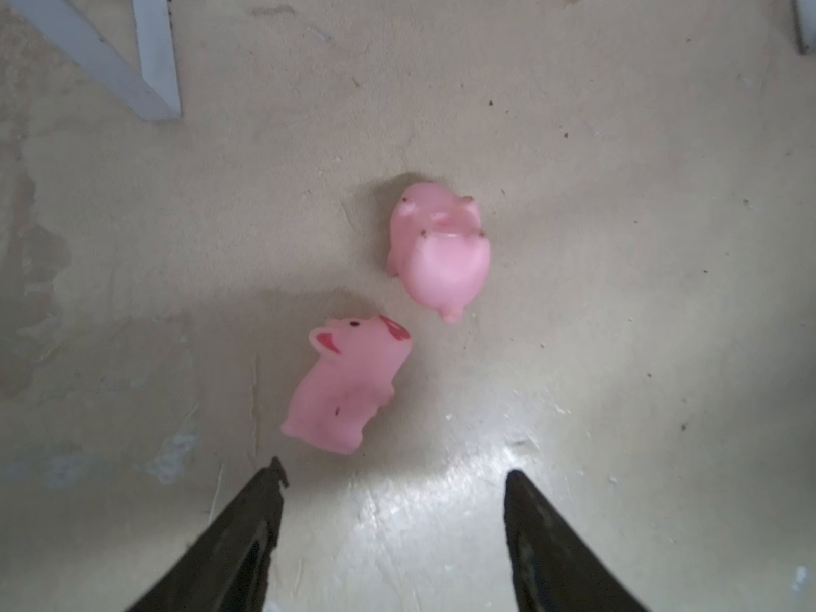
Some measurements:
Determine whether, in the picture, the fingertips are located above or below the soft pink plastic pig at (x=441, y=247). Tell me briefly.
The fingertips appear below the soft pink plastic pig at (x=441, y=247) in the picture.
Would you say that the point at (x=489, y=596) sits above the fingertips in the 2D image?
No.
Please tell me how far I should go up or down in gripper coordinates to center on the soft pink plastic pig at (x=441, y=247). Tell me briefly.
Shift 5.5 cm up.
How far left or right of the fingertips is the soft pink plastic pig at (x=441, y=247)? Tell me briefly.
That's 1.5 cm right.
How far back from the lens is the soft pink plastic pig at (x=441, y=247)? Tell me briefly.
Roughly 10.0 cm from the viewpoint.
